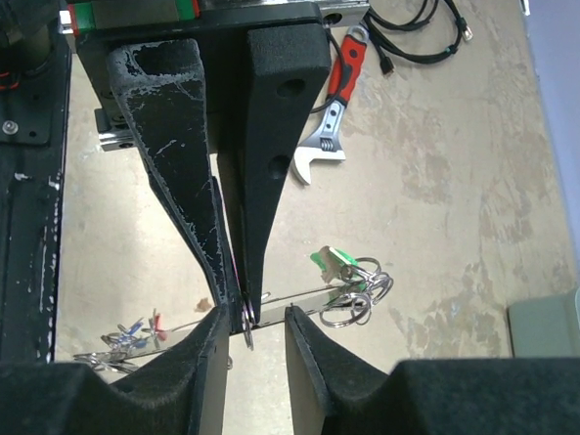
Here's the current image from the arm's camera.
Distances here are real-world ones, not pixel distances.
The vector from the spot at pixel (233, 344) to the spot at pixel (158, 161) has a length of 34.9cm.
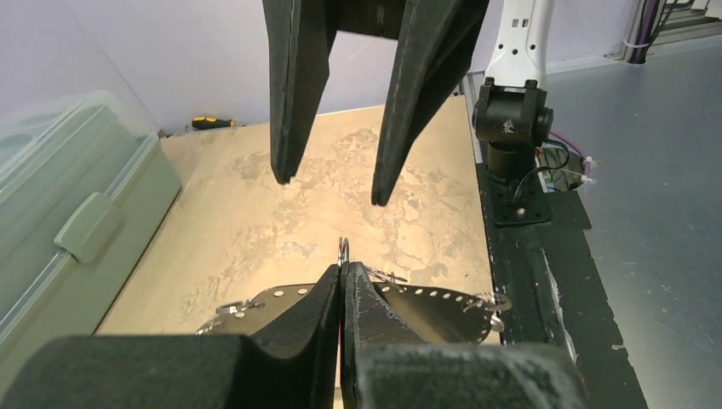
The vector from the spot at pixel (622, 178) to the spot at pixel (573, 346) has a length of 25.4cm.
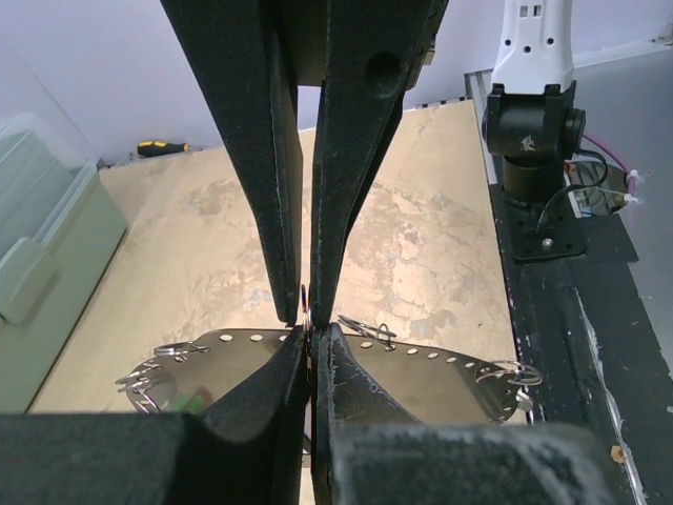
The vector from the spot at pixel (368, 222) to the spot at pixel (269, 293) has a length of 15.2cm.
